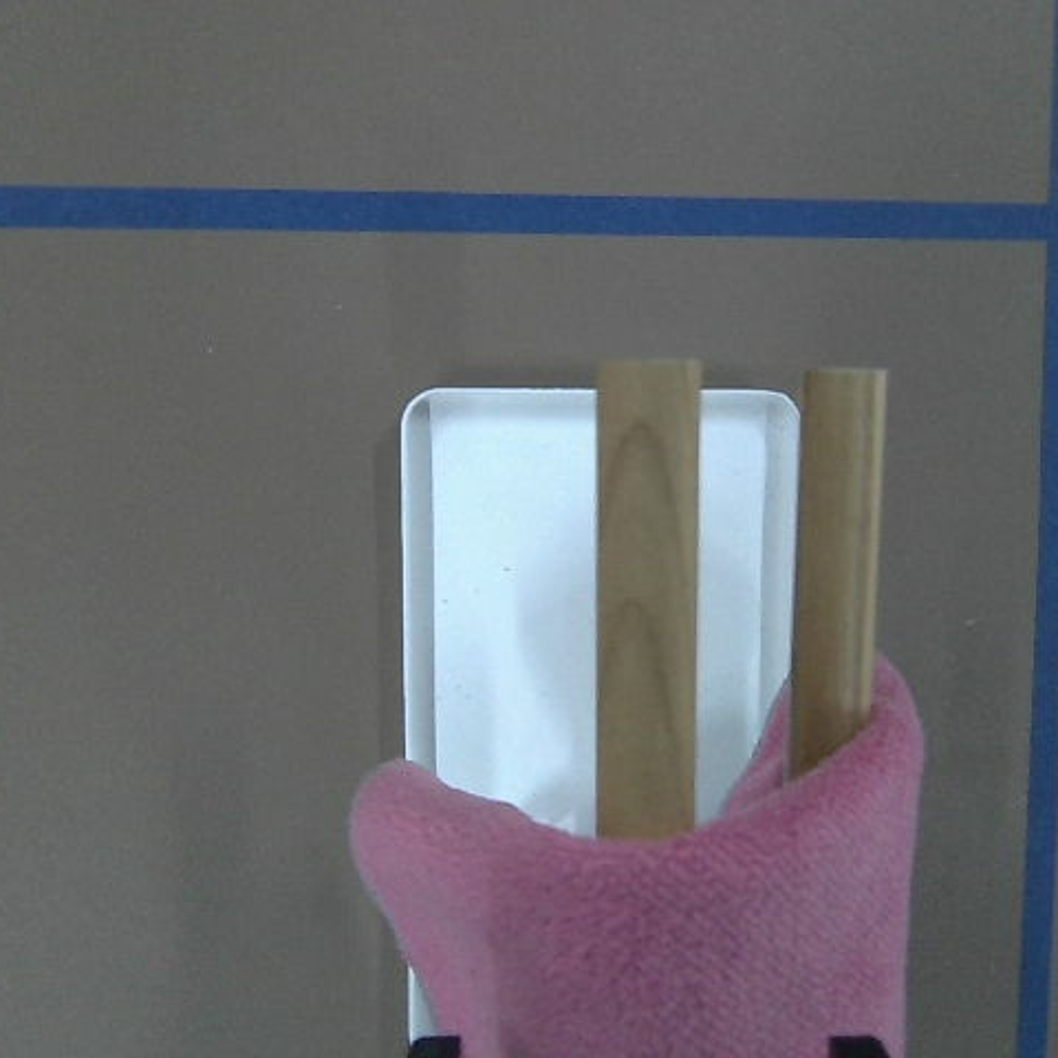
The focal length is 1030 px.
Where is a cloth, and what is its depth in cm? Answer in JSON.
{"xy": [671, 931], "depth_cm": 14.4}
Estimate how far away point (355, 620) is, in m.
0.27
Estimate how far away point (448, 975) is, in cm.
16.8
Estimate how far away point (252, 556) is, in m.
0.27
